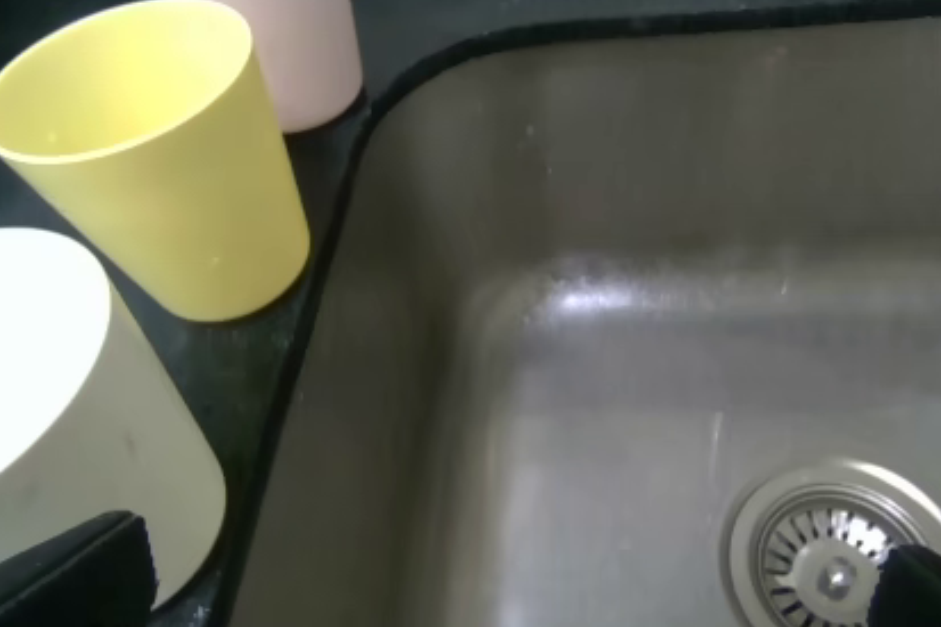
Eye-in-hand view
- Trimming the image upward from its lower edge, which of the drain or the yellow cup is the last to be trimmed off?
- the yellow cup
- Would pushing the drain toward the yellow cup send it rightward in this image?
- no
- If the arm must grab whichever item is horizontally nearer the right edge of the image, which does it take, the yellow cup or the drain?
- the drain
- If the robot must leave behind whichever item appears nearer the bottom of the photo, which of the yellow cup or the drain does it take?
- the yellow cup
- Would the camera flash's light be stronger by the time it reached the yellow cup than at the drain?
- yes
